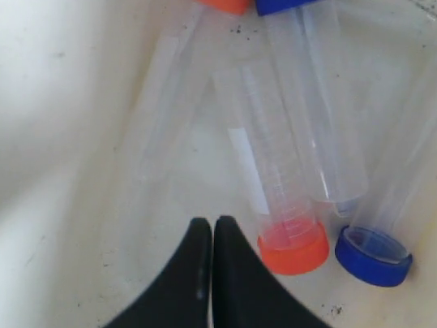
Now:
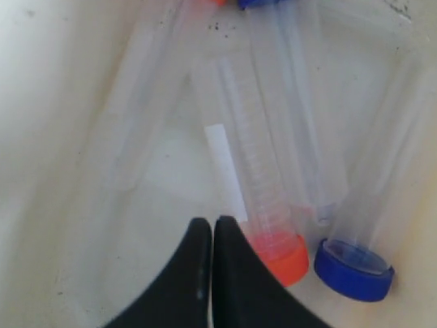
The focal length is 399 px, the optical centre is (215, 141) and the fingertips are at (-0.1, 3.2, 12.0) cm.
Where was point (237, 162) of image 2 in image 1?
[259, 162]
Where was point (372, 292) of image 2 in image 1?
[389, 279]
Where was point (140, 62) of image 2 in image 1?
[166, 67]
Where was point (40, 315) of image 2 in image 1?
[89, 284]
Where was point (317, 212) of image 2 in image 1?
[336, 206]
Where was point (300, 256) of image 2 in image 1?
[320, 244]
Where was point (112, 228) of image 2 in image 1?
[146, 213]
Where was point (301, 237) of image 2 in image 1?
[321, 226]
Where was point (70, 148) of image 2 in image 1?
[106, 146]
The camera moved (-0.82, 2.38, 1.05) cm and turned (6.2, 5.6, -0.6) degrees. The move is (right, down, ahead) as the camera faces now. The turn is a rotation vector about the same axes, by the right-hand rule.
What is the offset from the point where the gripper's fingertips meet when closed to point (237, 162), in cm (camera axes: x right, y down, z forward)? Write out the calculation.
Same point in image 1: (259, 162)
Lens distortion: small
Corrected for the turn = (259, 162) rotated by (-6.2, -5.6, 0.6) degrees = (220, 206)
Shift in y = 206 − 162 = 44 px
Pixels from centre = 206 − 141 = 65 px
Depth = (focal length × move down − pixels from centre × move ahead) ÷ shift = (399 × 2.38 − 65 × 1.05) ÷ 44 = (949.62 − 68.25) ÷ 44 = 881.37 ÷ 44 = 20.0 cm
Right of the camera = (x − centre x) × depth ÷ focal length = (237 − 215) × 20.0 ÷ 399 = 1.1 cm
Down from the camera = (y − centre y) × depth ÷ focal length = (162 − 141) × 20.0 ÷ 399 = 1.1 cm
Offset = (right, down, depth) − fingertips = (1.1, 1.1, 20.0) − (-0.1, 3.2, 12.0) = (1.2, -2.1, 8.0) cm
Would closing now pinch that exact spot? no
